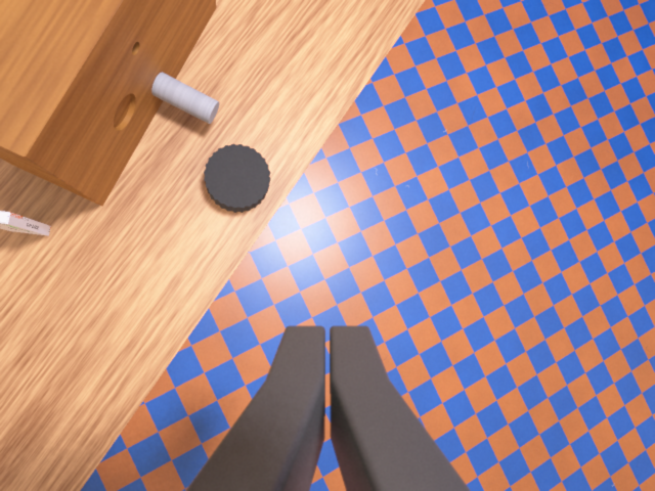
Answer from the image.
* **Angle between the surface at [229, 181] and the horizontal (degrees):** 0°
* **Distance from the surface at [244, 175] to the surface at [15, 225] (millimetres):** 135 millimeters
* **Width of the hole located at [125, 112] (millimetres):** 24 millimeters
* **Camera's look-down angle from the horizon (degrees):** 76°
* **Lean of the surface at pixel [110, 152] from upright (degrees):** 0°
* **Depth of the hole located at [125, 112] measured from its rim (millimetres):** 3 millimeters
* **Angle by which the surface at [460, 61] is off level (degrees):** 0°
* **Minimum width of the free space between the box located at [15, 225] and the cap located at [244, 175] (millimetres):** 103 millimeters
